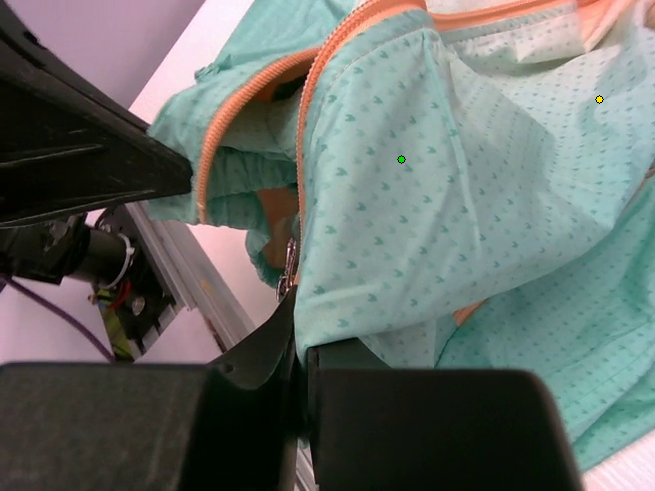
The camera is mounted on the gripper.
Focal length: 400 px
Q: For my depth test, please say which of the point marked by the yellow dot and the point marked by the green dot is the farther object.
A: the point marked by the yellow dot
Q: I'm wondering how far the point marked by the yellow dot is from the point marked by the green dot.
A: 19.3 centimeters
